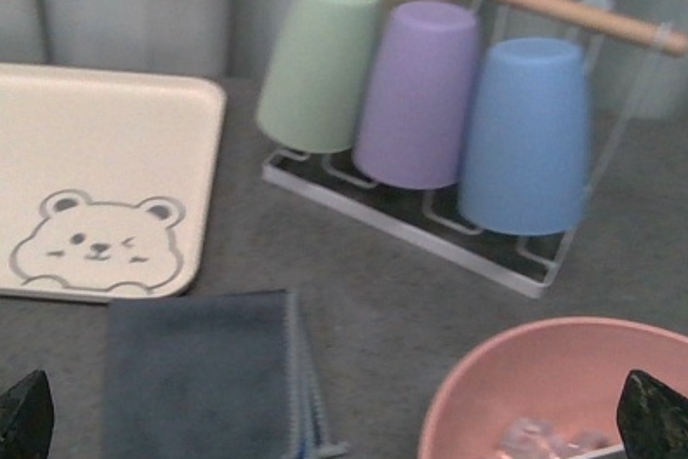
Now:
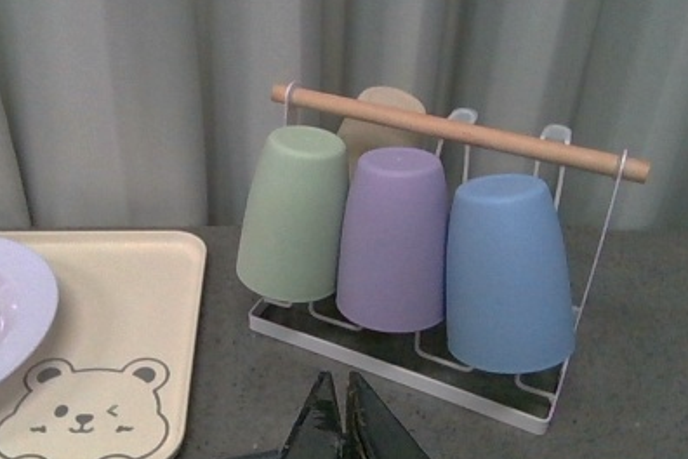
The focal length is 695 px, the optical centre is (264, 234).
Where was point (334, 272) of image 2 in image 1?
[355, 125]
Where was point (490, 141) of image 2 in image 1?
[530, 2]
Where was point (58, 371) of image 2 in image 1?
[75, 202]
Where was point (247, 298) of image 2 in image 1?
[263, 148]
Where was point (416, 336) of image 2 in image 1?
[427, 197]
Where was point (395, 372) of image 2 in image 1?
[402, 230]
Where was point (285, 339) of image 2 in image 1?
[298, 191]
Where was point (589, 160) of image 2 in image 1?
[628, 29]
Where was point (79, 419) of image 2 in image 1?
[95, 248]
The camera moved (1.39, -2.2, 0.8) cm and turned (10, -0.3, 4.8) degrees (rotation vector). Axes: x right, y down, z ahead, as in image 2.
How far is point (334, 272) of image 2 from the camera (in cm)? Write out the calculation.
Same point in image 1: (355, 125)
Lens distortion: small
Corrected for the turn = (355, 125) rotated by (-10, 0.3, -4.8) degrees = (353, 240)
Parallax in y = 240 - 272 = -32 px
Pixels from centre = 240 - 234 = 6 px
Depth = (focal length * move down - pixels from centre * move ahead) / parallax = (695 * (-2.2) - 6 * 0.8) / (-32) = (-1529 - 4.8) / (-32) = -1533.8 / (-32) = 47.9 cm
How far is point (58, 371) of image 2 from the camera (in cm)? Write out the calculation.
Same point in image 1: (75, 202)
Lens distortion: small
Corrected for the turn = (75, 202) rotated by (-10, 0.3, -4.8) degrees = (80, 340)
Parallax in y = 340 - 371 = -31 px
Pixels from centre = 340 - 234 = 106 px
Depth = (focal length * move down - pixels from centre * move ahead) / parallax = (695 * (-2.2) - 106 * 0.8) / (-31) = (-1529 - 84.8) / (-31) = -1613.8 / (-31) = 52.1 cm
